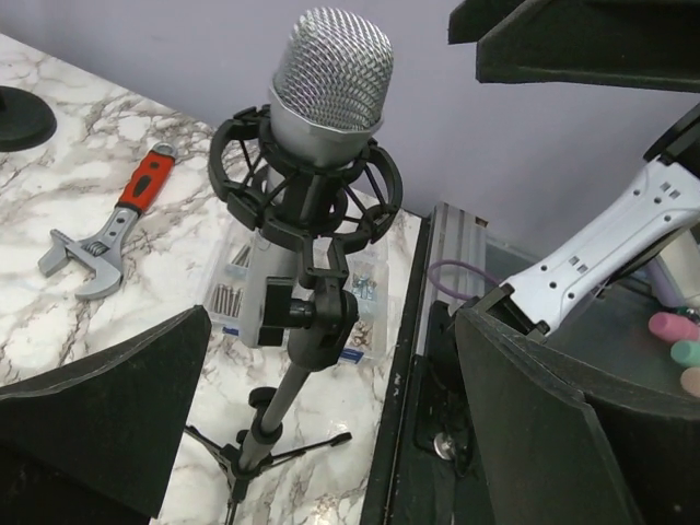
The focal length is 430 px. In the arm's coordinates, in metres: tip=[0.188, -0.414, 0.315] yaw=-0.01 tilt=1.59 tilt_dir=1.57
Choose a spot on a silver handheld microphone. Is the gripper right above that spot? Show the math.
Silver handheld microphone: pixel (329, 88)
Spot straight below the gripper: (328, 333)
Error right in the picture ≈ -0.018 m
Error up in the picture ≈ 0.071 m
Picture right, in the arm's axes = (cos(yaw), sin(yaw)) = (cos(-0.01), sin(-0.01)) = (1.000, -0.010)
Picture up, in the arm's axes = (-sin(yaw), cos(yaw)) = (0.010, 1.000)
Move = error right · picture right + error up · picture up = -0.018 · (1.000, -0.010) + 0.071 · (0.010, 1.000) = (-0.017, 0.071) m
New position = tip + move = (0.188, -0.414) + (-0.017, 0.071) = (0.171, -0.343) m
Length of the move = √((-0.017)² + 0.071²) = 0.073 m
Lined up (within 0.02 m)? 0.073 ≥ 0.02, so no
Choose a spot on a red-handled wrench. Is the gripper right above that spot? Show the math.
Red-handled wrench: pixel (98, 252)
Spot straight below the gripper: (328, 333)
Error right in the picture ≈ -0.186 m
Error up in the picture ≈ 0.222 m
Picture right, in the arm's axes = (cos(yaw), sin(yaw)) = (cos(-0.01), sin(-0.01)) = (1.000, -0.010)
Picture up, in the arm's axes = (-sin(yaw), cos(yaw)) = (0.010, 1.000)
Move = error right · picture right + error up · picture up = -0.186 · (1.000, -0.010) + 0.222 · (0.010, 1.000) = (-0.184, 0.224) m
New position = tip + move = (0.188, -0.414) + (-0.184, 0.224) = (0.004, -0.190) m
Length of the move = √((-0.184)² + 0.224²) = 0.290 m
Lined up (within 0.02 m)? 0.290 ≥ 0.02, so no
